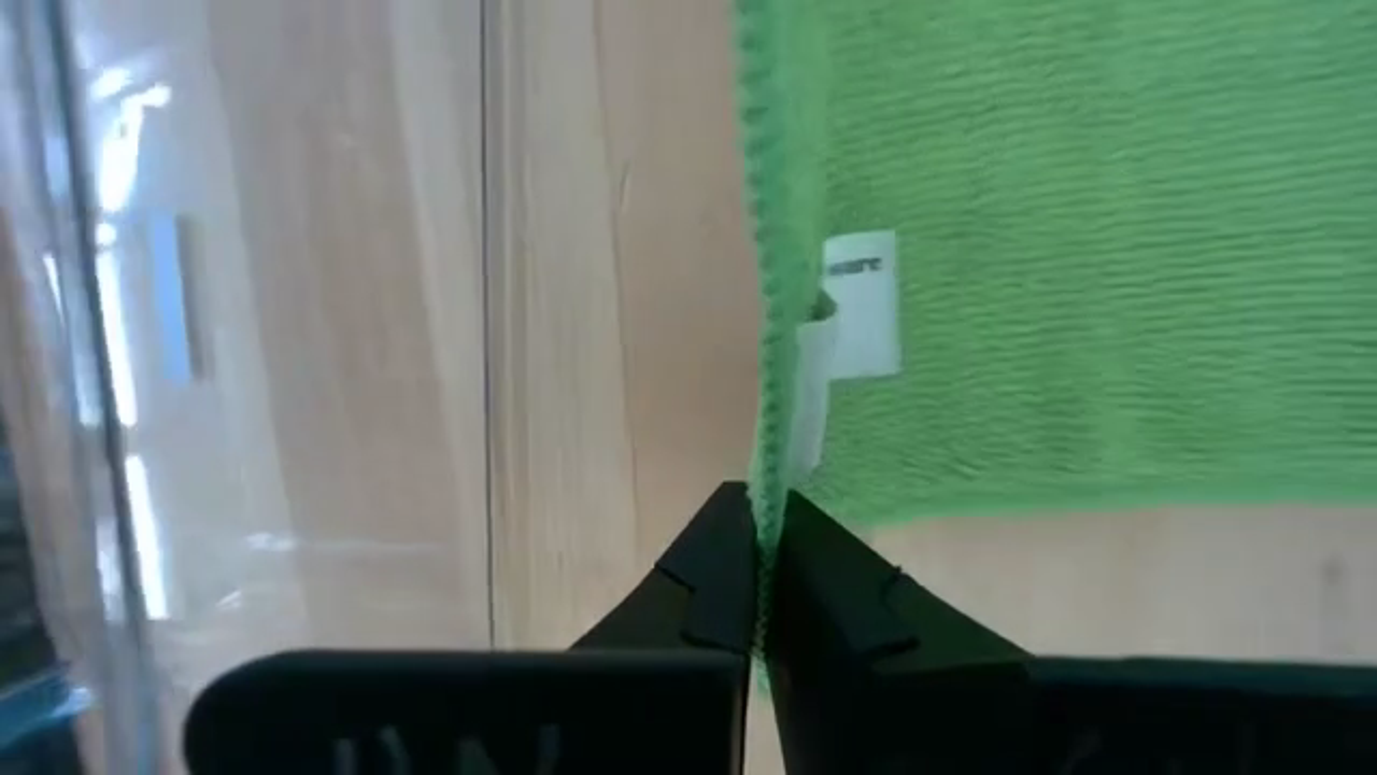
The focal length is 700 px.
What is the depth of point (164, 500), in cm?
18.7
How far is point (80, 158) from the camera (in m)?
0.175
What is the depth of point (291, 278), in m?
0.163
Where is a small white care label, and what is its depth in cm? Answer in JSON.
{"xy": [857, 255], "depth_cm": 12.1}
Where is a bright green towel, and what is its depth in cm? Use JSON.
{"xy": [1106, 151], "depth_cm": 10.9}
